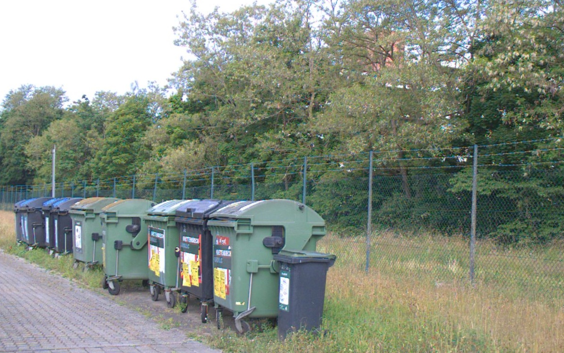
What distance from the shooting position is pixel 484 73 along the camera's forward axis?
26.2m

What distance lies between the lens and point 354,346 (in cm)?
668

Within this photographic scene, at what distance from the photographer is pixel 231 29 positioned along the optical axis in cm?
5507

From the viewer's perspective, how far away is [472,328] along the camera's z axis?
6.75 metres

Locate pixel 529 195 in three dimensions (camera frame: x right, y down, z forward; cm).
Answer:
(950, 68, 2919)

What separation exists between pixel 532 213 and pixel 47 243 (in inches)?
788

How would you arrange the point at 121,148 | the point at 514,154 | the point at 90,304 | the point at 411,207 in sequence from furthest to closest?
1. the point at 121,148
2. the point at 411,207
3. the point at 514,154
4. the point at 90,304

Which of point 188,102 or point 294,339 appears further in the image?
point 188,102

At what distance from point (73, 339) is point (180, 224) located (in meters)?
2.74

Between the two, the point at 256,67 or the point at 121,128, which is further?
the point at 121,128

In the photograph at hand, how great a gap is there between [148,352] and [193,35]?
48.0 m

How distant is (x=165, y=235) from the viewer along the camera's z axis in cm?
1052

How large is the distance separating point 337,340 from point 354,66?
111ft

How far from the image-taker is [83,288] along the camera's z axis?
40.5ft

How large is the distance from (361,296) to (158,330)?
3.68 m

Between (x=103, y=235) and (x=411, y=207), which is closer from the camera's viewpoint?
(x=103, y=235)

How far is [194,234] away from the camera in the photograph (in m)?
9.58

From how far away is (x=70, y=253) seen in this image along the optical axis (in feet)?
55.5

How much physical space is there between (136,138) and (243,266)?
234 ft

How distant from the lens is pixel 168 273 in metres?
10.3

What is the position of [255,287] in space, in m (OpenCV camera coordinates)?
(-0.28, 1.12, 7.96)

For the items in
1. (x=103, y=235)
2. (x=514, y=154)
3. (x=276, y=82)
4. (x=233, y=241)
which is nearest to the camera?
(x=233, y=241)

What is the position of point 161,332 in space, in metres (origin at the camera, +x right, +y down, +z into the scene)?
(-1.32, 1.62, 8.26)
